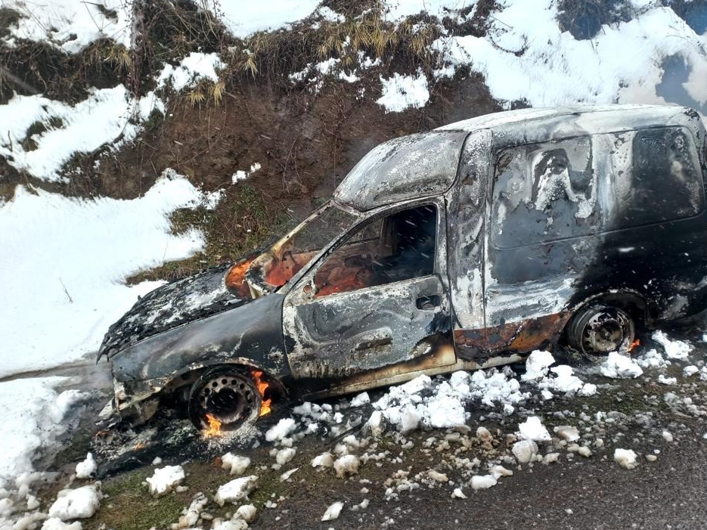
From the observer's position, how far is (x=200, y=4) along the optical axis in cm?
832

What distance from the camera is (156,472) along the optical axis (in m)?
3.32

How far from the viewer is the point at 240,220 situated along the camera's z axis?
7.73 metres

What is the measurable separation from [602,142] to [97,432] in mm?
4709

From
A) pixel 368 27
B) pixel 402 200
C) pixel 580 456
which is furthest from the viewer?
pixel 368 27

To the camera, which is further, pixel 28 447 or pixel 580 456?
pixel 28 447

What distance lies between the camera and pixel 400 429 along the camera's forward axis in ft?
11.5

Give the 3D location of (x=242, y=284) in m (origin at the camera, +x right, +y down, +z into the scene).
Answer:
(-0.91, 0.16, 3.98)

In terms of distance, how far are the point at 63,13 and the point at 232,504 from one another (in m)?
8.41

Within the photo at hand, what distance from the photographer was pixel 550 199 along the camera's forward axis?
3.67 metres

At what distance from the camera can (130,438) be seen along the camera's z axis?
148 inches

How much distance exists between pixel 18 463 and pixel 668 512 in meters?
4.40

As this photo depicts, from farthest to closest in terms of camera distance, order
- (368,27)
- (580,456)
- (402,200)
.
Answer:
(368,27), (402,200), (580,456)

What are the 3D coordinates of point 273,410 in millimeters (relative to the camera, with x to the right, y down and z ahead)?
(-632, 1151, 3811)

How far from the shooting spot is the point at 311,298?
3.56 m

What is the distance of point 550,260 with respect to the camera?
3695 mm

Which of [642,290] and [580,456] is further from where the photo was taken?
[642,290]

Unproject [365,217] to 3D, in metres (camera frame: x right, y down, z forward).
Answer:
(0.09, -0.36, 3.64)

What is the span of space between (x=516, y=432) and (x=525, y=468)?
36cm

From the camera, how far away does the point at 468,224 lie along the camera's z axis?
143 inches

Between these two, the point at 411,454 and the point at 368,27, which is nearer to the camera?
the point at 411,454

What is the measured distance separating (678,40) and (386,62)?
527 centimetres

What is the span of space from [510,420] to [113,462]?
2953mm
